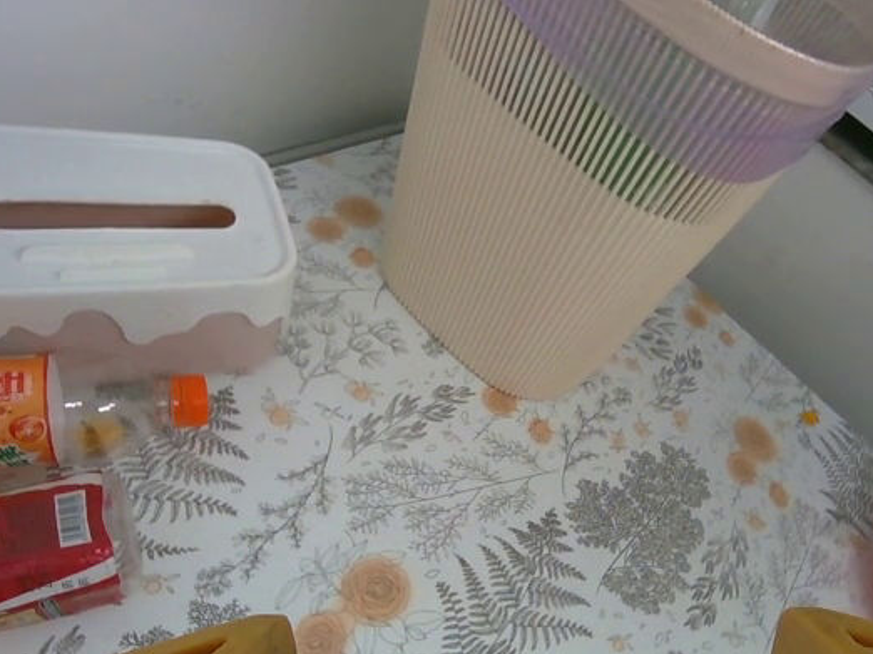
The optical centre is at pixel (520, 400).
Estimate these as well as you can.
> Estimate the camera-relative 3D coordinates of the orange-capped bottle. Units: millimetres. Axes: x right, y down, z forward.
(-231, 5, 335)
